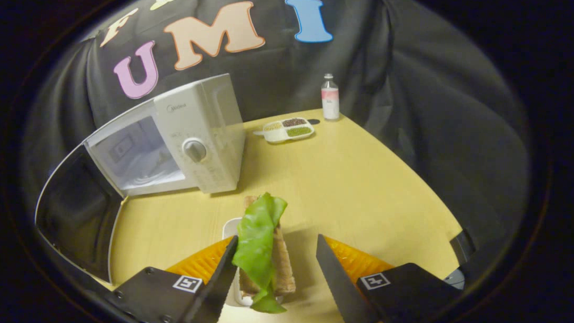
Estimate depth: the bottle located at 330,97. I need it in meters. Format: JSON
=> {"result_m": 0.512}
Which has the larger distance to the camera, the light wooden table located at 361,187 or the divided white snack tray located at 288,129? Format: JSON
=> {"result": "divided white snack tray"}
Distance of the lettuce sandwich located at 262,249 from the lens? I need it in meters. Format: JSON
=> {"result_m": 0.109}
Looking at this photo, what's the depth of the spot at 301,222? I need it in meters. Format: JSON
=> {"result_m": 0.263}
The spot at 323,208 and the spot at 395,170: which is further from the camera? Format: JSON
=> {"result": "spot at 395,170"}
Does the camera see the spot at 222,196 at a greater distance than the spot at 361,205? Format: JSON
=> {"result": true}
